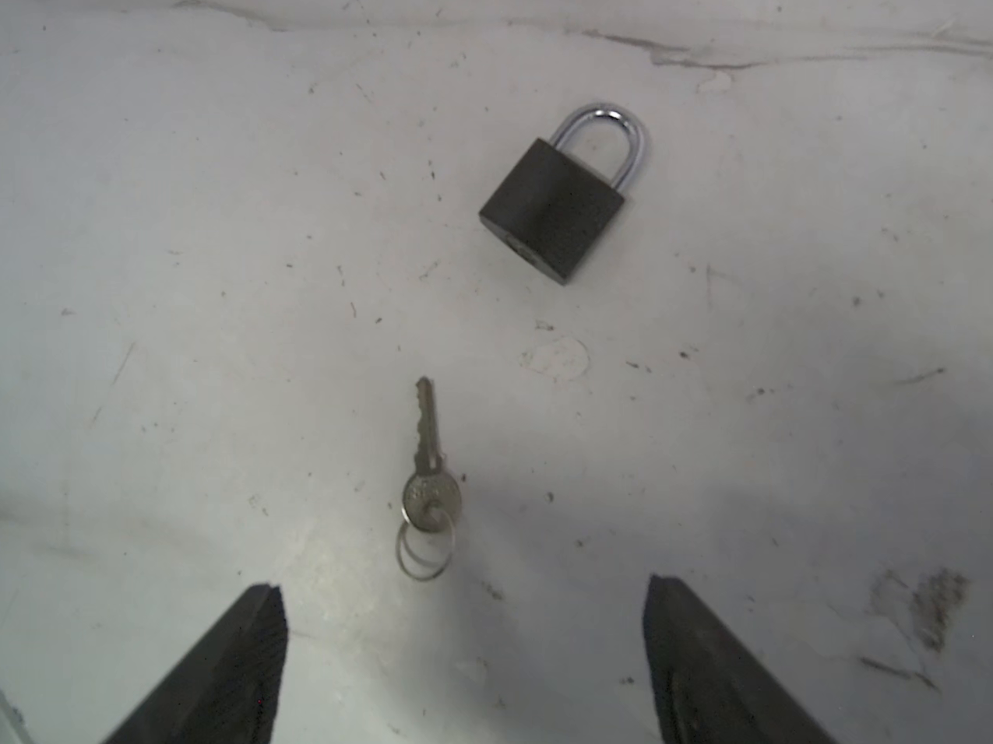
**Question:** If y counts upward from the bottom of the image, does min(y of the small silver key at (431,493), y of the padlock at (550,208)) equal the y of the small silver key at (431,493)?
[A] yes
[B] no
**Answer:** [A] yes

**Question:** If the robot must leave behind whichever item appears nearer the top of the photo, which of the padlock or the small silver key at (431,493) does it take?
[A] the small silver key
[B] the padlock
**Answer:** [A] the small silver key

